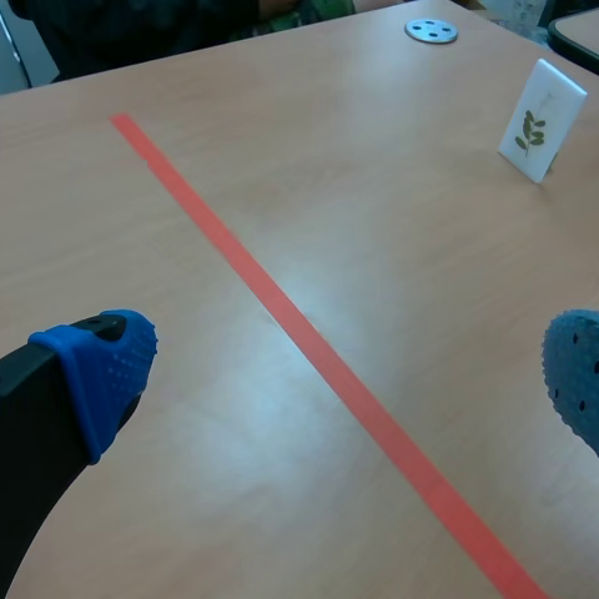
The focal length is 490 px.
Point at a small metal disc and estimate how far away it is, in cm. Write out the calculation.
Pixel: (431, 28)
Opposite edges: (404, 27), (457, 34)
Apparent size = √((457 − 404)² + (34 − 27)²) = 53 px
True size ≈ 7.3 cm
Depth = focal length × true size ÷ apparent size = 490 × 7.3 ÷ 53 = 67.5 cm
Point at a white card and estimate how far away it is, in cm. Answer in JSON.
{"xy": [543, 121], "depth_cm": 45.7}
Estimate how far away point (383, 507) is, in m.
0.28
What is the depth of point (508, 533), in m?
0.28
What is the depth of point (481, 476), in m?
0.30
